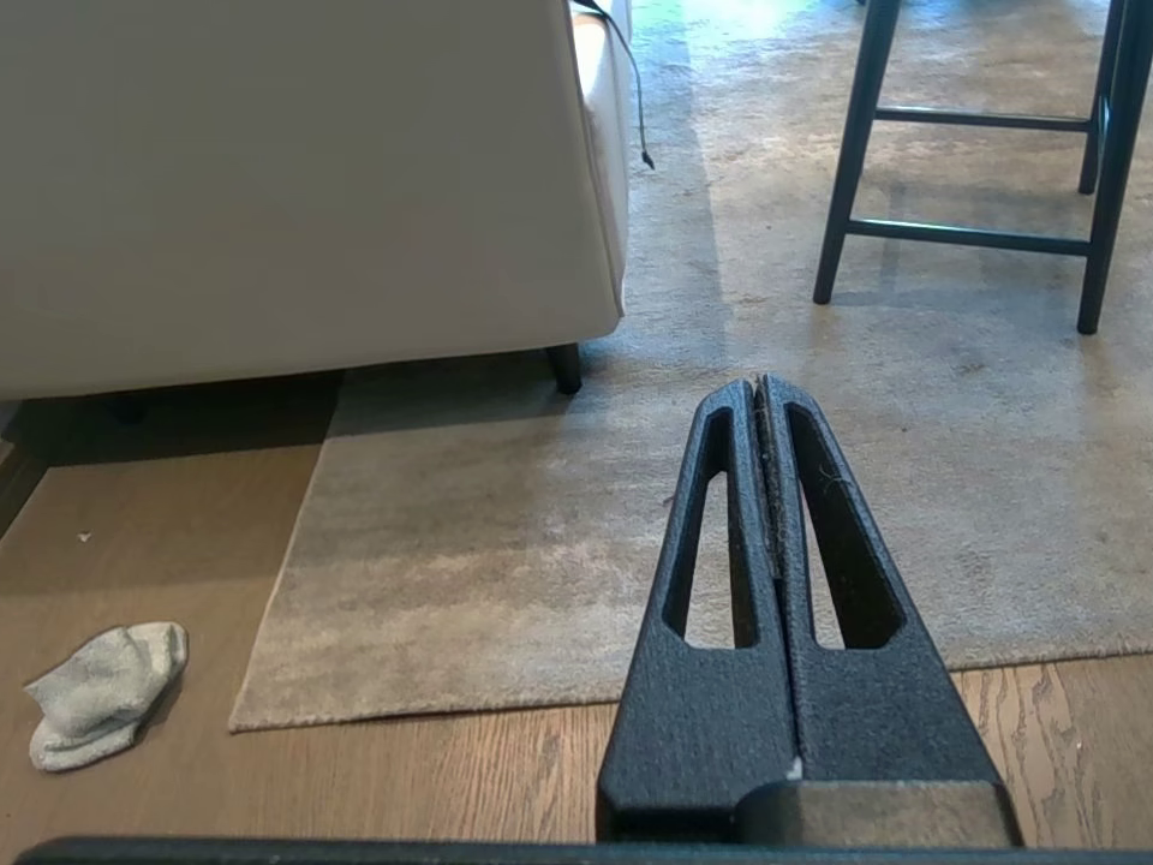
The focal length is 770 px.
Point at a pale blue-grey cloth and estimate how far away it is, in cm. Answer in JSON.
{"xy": [101, 695], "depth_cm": 78.3}
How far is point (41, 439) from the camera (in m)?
1.07
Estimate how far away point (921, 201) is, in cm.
131.3
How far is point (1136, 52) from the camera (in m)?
0.85
